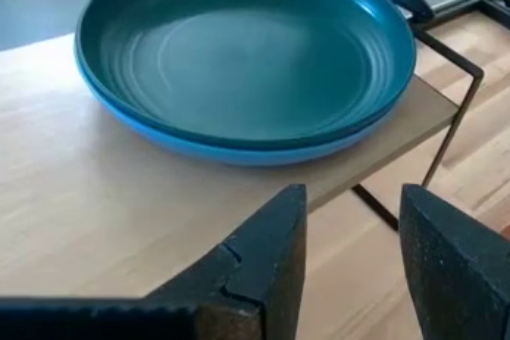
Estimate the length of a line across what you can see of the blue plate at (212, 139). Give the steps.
True span ~ 18.8 cm
Edge pixels: (75, 56), (415, 56)
Span in the image = 415 - 75 = 340 px
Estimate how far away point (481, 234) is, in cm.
7.8
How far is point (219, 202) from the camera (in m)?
0.237
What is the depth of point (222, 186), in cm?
24.5
